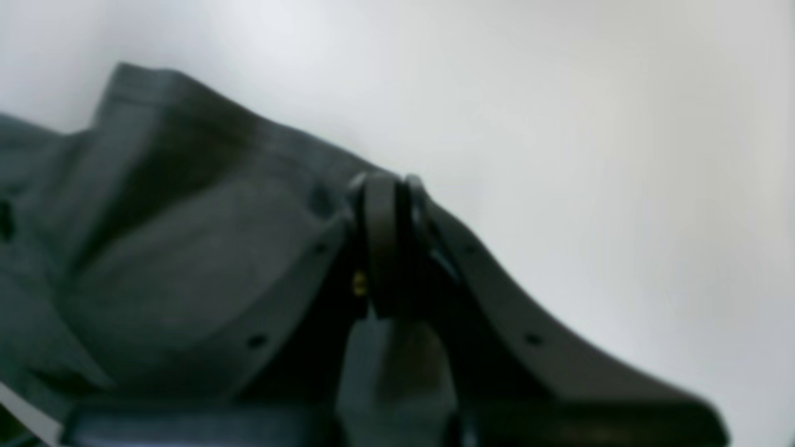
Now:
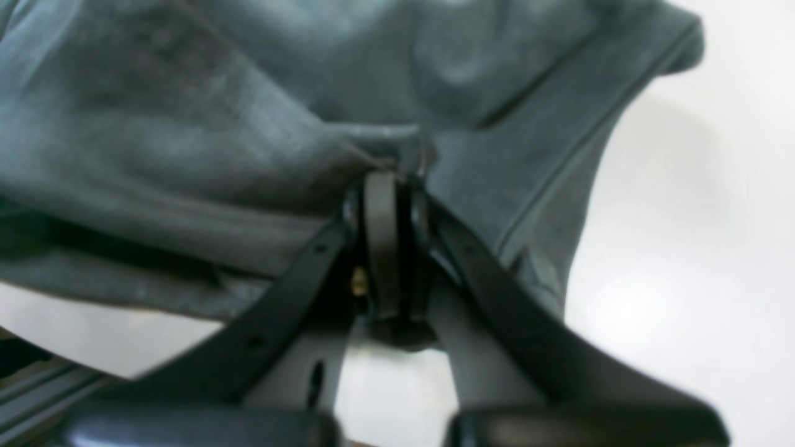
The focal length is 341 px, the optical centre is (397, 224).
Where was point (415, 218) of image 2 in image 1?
on the gripper
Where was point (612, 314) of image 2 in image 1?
out of view
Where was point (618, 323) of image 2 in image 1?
out of view
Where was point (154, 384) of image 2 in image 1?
on the gripper
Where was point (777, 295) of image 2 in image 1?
out of view
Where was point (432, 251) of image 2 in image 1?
on the gripper
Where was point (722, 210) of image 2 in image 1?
out of view
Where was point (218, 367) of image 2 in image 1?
on the gripper
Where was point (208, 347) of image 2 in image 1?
on the gripper
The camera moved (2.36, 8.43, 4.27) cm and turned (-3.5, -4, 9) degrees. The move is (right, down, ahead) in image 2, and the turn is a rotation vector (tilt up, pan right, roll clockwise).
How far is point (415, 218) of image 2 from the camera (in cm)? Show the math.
In image 1: it moves with the camera, so can't triangulate
Depth by eye ≈ 9.5 cm
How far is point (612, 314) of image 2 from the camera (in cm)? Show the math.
In image 1: out of view, so can't triangulate
Depth by eye ≈ 11.2 cm
